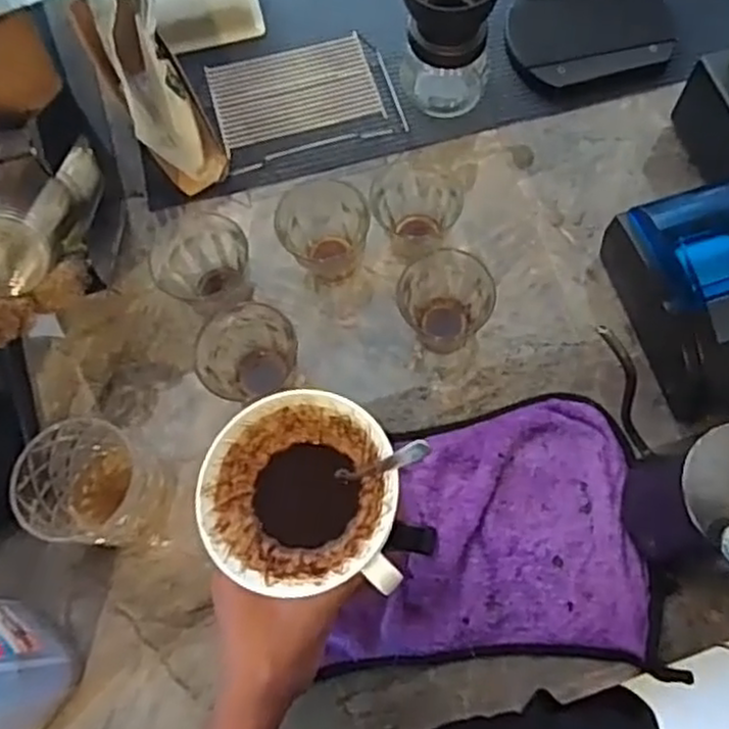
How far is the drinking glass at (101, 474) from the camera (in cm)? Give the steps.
Opposite edges: (8, 485), (175, 486)
Physical size ≈ 12.5 cm
Size in the image = sqrt((175 - 8)^2 + (486 - 485)^2) = 167 px
Focal length ≈ 730 px
Distance from the camera = focal length * physical size / size in the image = 730 * 12.5 / 167 = 54.6 cm
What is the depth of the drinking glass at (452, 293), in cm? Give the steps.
Opposite edges: (411, 261), (467, 344)
Physical size ≈ 8.7 cm
Size in the image = sqrt((467 - 411)^2 + (344 - 261)^2) = 100 px
Distance from the camera = focal length * physical size / size in the image = 730 * 8.7 / 100 = 63.5 cm
